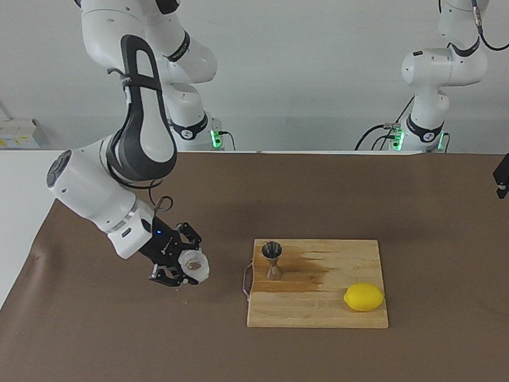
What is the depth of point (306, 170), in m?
1.21
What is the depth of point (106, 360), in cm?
85.8
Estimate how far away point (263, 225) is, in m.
1.08
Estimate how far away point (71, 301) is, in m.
0.94
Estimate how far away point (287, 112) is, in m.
1.89
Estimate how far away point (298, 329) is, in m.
0.90
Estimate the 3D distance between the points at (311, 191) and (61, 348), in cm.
74.6
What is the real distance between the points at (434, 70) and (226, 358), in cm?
95.7
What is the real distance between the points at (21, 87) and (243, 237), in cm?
145.7
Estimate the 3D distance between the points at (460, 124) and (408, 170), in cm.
93.8
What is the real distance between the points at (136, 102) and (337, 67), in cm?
122.9
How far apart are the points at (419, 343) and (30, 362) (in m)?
0.87
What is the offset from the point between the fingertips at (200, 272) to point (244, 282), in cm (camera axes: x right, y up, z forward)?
8.4, -3.8, 10.1
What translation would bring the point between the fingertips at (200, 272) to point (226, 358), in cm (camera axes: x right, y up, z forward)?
6.0, -19.1, -0.3
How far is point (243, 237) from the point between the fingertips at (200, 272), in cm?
21.6
